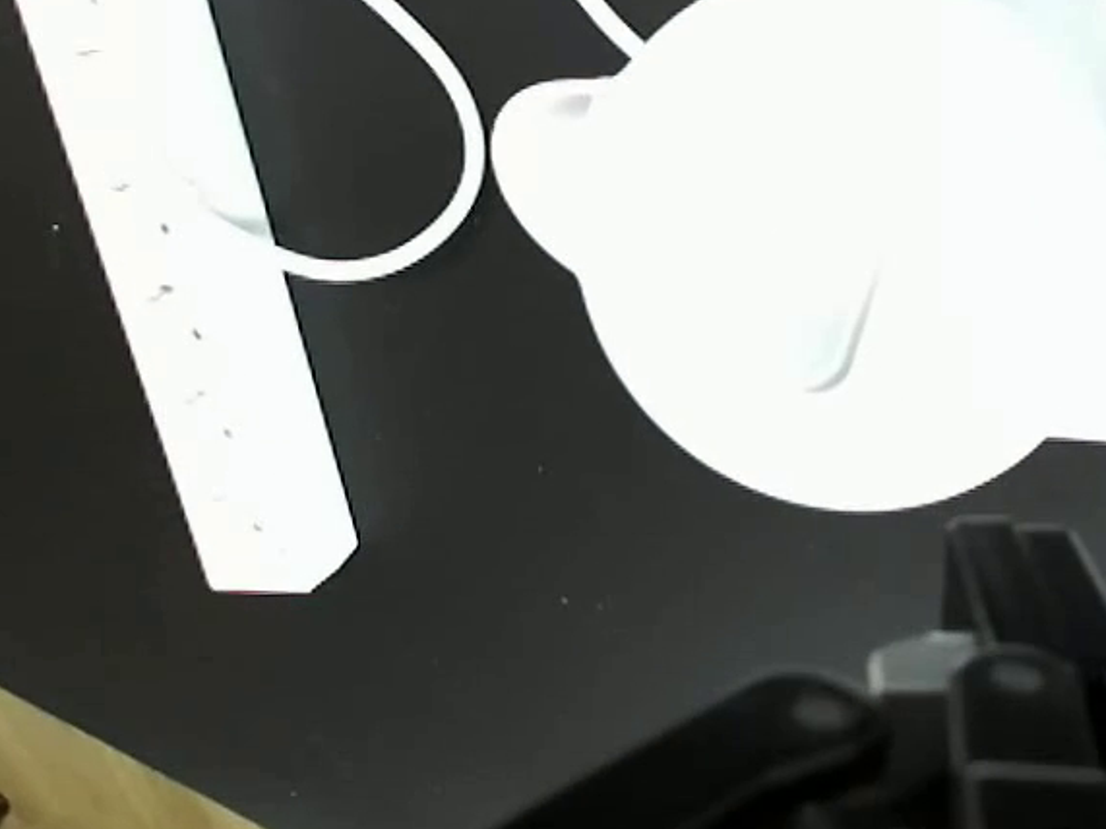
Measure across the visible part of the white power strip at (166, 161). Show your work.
True size ≈ 6.1 cm
Endpoints: (78, 187), (245, 138)
Apparent size = √((245 - 78)² + (187 - 138)²) = 174 px
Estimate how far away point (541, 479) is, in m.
0.569
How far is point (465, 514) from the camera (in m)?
0.586
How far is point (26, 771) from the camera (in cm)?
191.1
